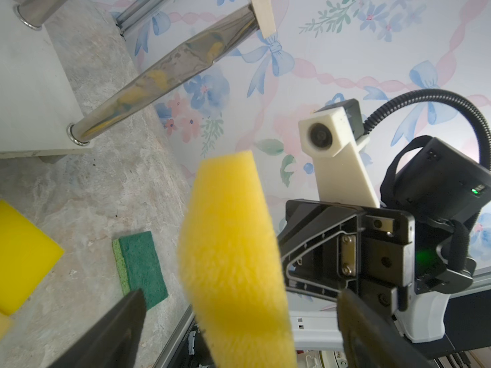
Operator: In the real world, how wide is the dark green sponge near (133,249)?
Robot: 6.7 cm.
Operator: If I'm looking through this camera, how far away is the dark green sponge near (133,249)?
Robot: 37.3 cm.
